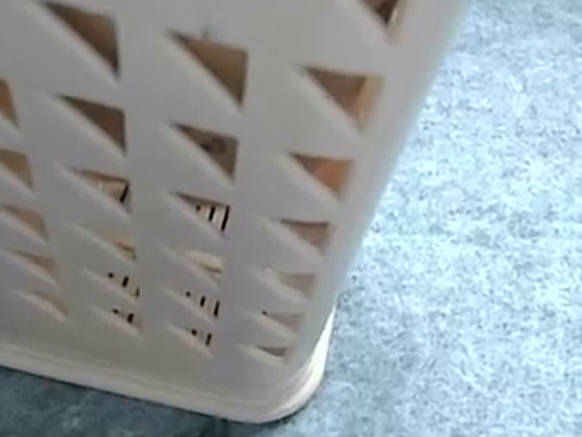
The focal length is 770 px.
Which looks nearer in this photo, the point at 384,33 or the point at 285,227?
the point at 384,33

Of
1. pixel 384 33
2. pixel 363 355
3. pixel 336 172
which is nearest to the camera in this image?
pixel 384 33

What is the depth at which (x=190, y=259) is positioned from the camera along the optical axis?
135mm

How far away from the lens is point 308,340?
0.158m

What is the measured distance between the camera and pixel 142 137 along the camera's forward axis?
110 mm

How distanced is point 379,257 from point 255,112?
0.385ft

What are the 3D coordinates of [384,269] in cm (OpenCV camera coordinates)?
(2.6, 1.4, 21.1)

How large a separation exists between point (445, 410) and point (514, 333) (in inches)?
1.22

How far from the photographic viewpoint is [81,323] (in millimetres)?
165

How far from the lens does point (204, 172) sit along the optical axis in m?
0.114

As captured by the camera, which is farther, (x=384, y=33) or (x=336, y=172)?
(x=336, y=172)

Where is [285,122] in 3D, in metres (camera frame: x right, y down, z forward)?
(-0.001, -0.012, 0.102)

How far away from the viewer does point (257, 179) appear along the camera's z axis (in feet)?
0.369

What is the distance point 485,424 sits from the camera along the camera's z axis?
0.190 meters

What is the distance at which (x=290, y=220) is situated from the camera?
12.3cm

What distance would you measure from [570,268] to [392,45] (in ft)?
0.494

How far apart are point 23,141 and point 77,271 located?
3.7 centimetres

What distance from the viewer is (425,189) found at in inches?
8.93

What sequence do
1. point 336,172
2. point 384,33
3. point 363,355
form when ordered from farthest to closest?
point 363,355 > point 336,172 > point 384,33

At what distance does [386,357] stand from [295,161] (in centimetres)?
10.1

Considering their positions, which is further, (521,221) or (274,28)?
(521,221)

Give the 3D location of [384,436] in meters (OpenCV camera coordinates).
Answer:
(0.023, 0.053, 0.184)
